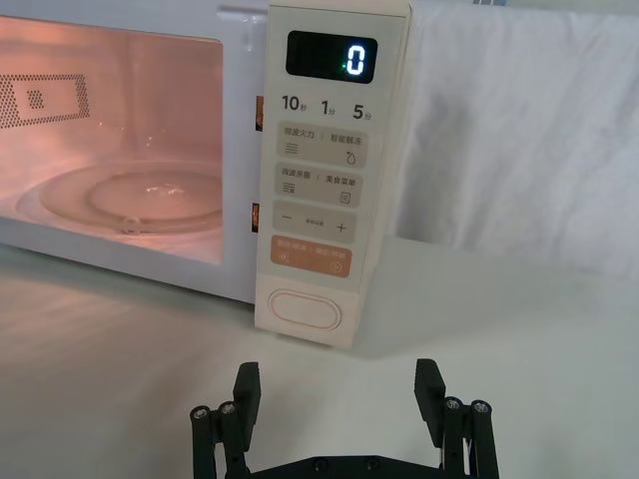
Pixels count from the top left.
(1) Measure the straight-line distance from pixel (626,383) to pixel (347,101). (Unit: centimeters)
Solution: Roughly 33.2 cm
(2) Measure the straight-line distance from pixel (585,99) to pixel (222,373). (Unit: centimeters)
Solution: Roughly 55.7 cm
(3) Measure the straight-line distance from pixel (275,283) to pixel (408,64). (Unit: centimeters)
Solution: Roughly 17.9 cm
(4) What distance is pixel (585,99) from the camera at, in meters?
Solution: Roughly 0.513 m
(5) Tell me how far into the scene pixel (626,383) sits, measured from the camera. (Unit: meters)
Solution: Roughly 0.330 m
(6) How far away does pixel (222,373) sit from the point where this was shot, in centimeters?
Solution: Roughly 29.2 cm
